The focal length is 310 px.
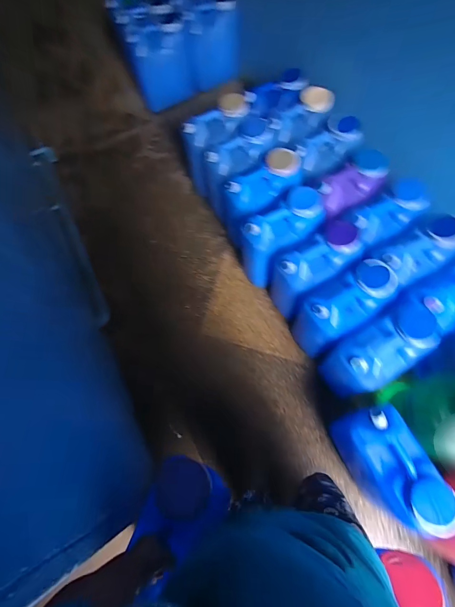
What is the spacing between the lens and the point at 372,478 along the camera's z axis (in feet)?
3.087

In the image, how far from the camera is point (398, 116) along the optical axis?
1242 mm

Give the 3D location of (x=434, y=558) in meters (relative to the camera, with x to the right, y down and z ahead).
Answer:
(0.697, 0.855, 1.040)

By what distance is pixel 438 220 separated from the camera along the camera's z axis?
1.155 m

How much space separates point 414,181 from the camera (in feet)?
4.085

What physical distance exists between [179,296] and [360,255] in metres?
0.869

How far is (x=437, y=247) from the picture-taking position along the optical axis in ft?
3.637

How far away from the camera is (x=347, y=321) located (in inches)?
42.18

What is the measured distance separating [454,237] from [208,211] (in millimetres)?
1135

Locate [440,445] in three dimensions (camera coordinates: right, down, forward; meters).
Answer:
(0.668, 0.447, 0.973)

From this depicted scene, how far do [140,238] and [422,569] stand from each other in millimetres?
1557

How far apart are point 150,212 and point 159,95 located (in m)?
0.840

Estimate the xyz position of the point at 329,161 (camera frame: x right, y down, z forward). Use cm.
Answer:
(44.3, -61.4, 134.2)

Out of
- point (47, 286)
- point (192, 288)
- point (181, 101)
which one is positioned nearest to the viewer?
point (47, 286)

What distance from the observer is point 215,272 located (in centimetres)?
159.9

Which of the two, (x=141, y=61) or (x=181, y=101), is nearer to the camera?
(x=141, y=61)

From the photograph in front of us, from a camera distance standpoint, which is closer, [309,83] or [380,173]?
[380,173]

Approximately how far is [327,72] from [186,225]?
37.52 inches

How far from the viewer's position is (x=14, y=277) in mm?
1185

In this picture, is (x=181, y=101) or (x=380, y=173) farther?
(x=181, y=101)

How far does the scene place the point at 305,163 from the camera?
52.02 inches

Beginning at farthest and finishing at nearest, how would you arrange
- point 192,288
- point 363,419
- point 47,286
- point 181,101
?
1. point 181,101
2. point 192,288
3. point 47,286
4. point 363,419

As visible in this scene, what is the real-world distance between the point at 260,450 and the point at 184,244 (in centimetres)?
106.7
